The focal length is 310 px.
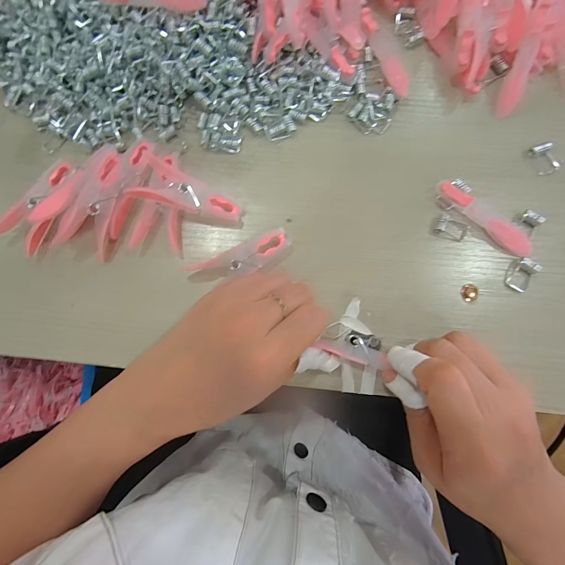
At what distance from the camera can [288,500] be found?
21.3 centimetres

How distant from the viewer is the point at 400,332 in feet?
0.720

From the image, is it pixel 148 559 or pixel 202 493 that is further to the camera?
pixel 202 493

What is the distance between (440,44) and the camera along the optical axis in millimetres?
244

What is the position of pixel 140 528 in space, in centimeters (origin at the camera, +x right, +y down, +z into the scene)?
(-7.7, 13.3, 16.7)

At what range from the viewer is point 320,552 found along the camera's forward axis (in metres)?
0.182

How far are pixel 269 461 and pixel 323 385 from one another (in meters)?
0.130

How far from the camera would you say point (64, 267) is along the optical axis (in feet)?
0.758

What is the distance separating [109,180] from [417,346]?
23.6 centimetres

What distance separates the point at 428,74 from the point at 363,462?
35.7cm

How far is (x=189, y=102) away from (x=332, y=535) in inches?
12.91

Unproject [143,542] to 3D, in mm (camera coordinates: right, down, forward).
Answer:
(-72, 134, 160)

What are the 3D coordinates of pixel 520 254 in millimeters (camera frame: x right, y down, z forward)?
(168, -20, 222)

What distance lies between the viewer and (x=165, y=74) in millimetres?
228

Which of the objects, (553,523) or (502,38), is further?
(502,38)

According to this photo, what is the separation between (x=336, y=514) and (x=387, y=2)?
38.9 cm

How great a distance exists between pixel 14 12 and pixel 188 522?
0.400 meters

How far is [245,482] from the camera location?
0.211 meters

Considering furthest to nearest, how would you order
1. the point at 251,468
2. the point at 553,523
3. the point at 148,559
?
the point at 251,468 > the point at 553,523 > the point at 148,559

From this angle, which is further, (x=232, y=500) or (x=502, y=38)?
(x=502, y=38)

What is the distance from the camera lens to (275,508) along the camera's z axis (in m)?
0.203

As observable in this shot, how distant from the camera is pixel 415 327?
0.218m

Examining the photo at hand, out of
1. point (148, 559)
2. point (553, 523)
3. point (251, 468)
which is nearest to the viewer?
point (148, 559)
